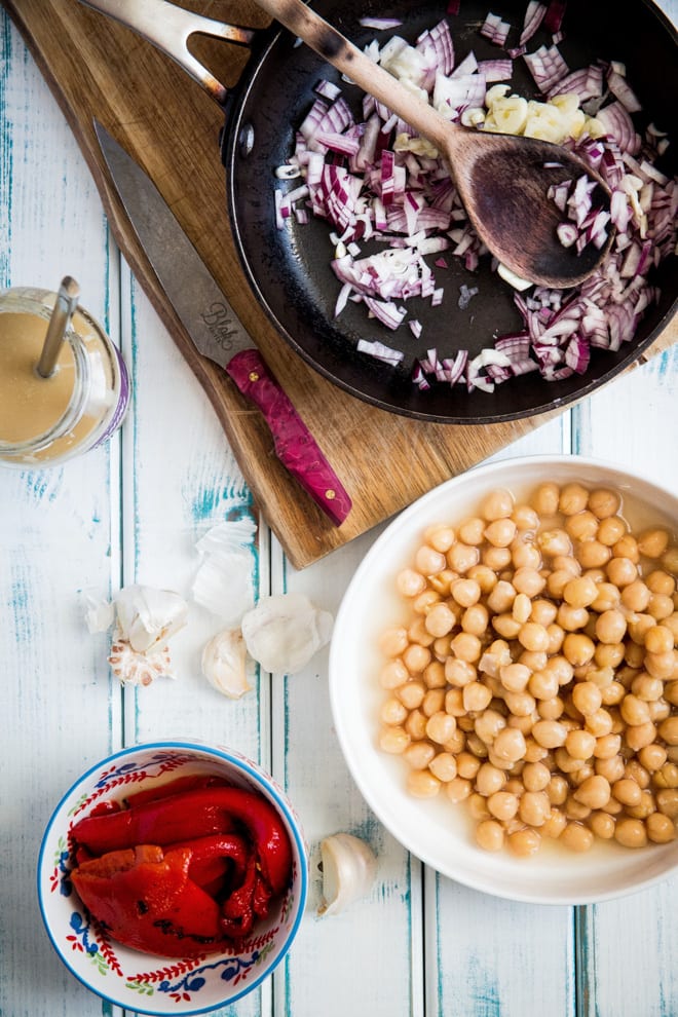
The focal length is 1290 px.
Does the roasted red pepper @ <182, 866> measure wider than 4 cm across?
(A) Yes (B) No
A

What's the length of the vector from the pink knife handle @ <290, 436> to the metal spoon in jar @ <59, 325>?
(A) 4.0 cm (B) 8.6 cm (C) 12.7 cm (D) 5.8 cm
C

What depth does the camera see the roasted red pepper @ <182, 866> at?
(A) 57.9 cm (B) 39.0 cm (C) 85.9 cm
A

